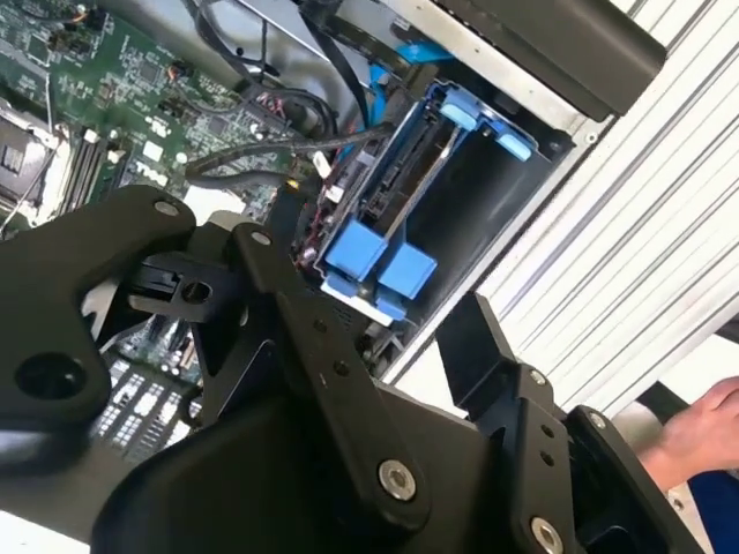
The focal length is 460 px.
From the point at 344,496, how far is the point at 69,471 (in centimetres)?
3.7

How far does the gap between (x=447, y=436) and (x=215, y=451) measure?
4.5cm

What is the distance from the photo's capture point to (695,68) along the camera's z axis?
327mm

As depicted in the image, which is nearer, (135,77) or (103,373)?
(103,373)

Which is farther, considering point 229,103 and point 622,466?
point 229,103

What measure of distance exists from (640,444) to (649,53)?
65.9 centimetres

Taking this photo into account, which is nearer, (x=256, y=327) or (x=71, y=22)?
(x=256, y=327)

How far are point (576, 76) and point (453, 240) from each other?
0.382 feet

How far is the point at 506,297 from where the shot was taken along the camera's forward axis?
1.391 ft

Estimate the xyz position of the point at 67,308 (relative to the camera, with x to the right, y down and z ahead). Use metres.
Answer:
(-0.044, 0.005, 0.066)

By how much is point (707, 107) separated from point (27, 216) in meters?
0.555

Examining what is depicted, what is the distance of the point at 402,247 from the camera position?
0.772 feet

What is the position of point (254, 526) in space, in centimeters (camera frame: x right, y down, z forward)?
(-1.5, 3.2, 5.8)

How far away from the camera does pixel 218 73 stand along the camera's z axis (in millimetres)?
337

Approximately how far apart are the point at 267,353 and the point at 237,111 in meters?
0.297

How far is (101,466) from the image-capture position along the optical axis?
2.46 inches

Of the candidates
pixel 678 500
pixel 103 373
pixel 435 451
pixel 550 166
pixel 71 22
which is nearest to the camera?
pixel 103 373

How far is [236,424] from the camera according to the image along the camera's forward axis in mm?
70

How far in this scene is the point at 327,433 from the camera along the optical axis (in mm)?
70

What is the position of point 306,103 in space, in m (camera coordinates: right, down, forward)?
(-0.044, -0.123, 0.327)

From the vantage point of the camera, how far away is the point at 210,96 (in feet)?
1.107

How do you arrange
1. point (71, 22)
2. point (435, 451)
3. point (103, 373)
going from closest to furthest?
point (103, 373) < point (435, 451) < point (71, 22)

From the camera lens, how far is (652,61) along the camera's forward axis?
0.587 feet
